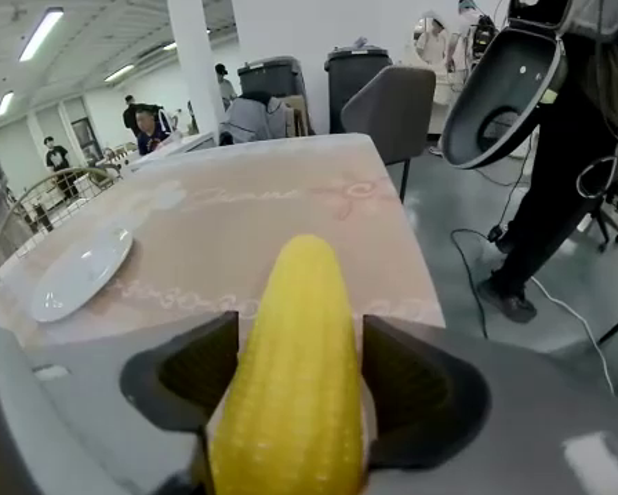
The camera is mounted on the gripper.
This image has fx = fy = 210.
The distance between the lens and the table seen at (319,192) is 9.4 in.
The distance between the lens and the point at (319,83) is 75.7 in.
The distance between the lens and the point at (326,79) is 74.2 in.
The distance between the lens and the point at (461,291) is 33.1 in.
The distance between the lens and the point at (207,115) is 61.1 in.
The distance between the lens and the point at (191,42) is 42.7 in.
